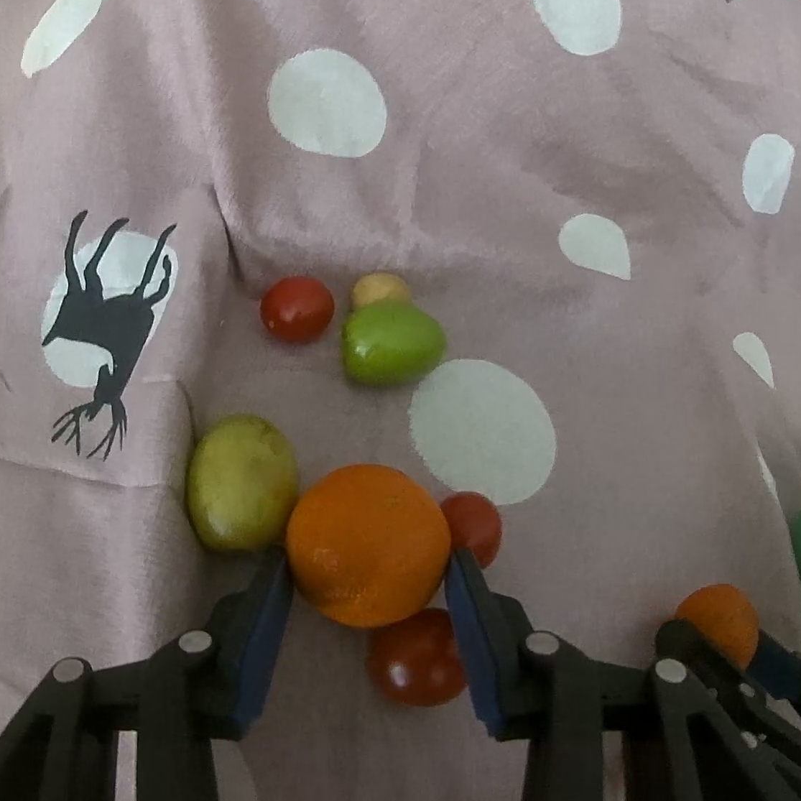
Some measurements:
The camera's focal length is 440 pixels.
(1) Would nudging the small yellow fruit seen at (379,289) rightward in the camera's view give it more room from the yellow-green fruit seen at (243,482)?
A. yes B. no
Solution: A. yes
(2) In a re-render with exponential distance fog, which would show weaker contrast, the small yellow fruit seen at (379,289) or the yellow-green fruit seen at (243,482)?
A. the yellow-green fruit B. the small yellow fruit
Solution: B. the small yellow fruit
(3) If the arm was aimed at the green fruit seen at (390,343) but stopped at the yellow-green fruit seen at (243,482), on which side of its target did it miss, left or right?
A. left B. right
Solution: A. left
